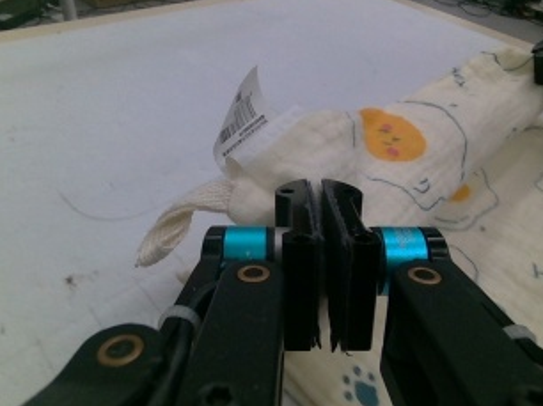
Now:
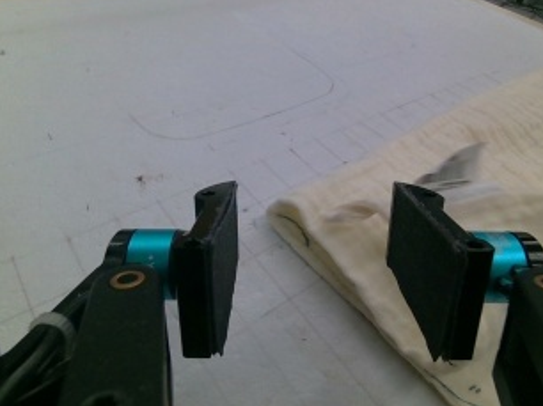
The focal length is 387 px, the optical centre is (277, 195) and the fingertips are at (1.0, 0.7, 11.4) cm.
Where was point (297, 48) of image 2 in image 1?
[251, 88]
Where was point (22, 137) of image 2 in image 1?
out of view
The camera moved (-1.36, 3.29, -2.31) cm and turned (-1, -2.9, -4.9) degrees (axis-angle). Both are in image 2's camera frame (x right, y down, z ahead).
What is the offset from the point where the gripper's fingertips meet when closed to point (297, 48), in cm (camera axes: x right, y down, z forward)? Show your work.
Match in image 1: (251, 88)
Lens distortion: small
With the camera's turn undone = (251, 88) rotated by (1, 2.9, 4.9) degrees = (280, 80)
Shift in y = 80 - 48 = 32 px
Pixels from centre = 80 - 195 = -115 px
Depth = (focal length × move down - pixels from centre × move ahead) / shift = (387 × 3.29 - (-115) × (-2.31)) / 32 = (1273.23 - 265.65) / 32 = 1007.58 / 32 = 31.5 cm
Right of the camera = (x - centre x) × depth / focal length = (297 - 277) × 31.5 / 387 = 1.6 cm
Down from the camera = (y - centre y) × depth / focal length = (48 - 195) × 31.5 / 387 = -12.0 cm
Offset = (right, down, depth) - fingertips = (1.6, -12.0, 31.5) - (1.0, 0.7, 11.4) = (0.6, -12.7, 20.1) cm
Would closing now pinch that exact spot? no
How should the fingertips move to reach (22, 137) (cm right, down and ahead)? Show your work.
Match in image 1: out of view, so can't triangulate
Depth by eye ≈ 19.4 cm
Right of the camera = (x - centre x) × depth / focal length = (22 - 277) × 19.4 / 387 = -12.8 cm
Down from the camera = (y - centre y) × depth / focal length = (137 - 195) × 19.4 / 387 = -2.9 cm
Offset = (right, down, depth) - fingertips = (-12.8, -2.9, 19.4) - (1.0, 0.7, 11.4) = (-13.8, -3.6, 8.0) cm
Would closing now pinch that exact spot? no
